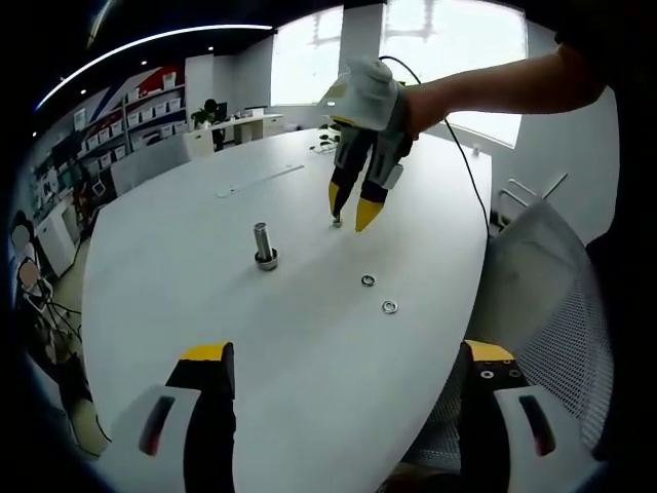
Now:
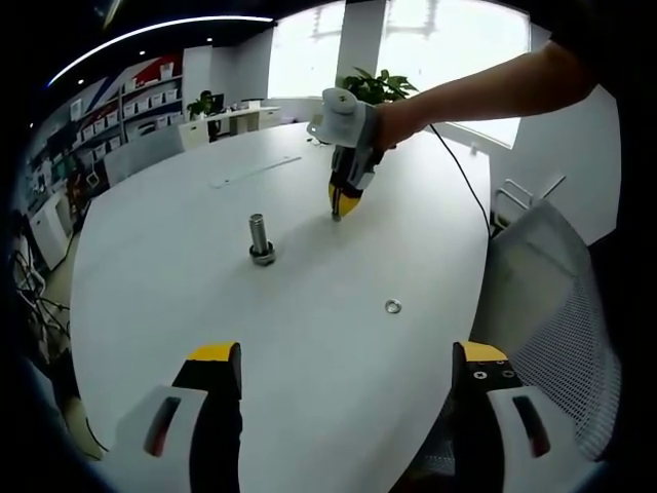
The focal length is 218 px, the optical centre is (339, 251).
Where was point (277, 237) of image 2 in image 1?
[280, 245]
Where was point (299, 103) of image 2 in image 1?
[302, 110]
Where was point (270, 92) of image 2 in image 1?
[273, 100]
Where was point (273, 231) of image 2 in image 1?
[276, 240]
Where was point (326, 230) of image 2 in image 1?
[328, 236]
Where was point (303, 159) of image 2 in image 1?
[305, 167]
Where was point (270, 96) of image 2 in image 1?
[273, 103]
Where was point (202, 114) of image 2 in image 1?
[206, 123]
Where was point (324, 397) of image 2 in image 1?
[323, 394]
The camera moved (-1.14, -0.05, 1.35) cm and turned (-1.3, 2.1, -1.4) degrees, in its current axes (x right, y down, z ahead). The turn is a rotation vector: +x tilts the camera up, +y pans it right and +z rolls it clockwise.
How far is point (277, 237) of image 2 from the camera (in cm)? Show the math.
Match in image 1: (280, 245)
Lens distortion: small
Corrected for the turn = (280, 245) rotated by (1.3, -2.1, 1.4) degrees = (272, 238)
Parallax in x = 272 - 277 = -5 px, too small to triangulate
Depth by eye: about 32.3 cm
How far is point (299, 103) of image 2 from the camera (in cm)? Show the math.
Match in image 1: (302, 110)
Lens distortion: too large to triangulate
Depth by eye: about 277.2 cm
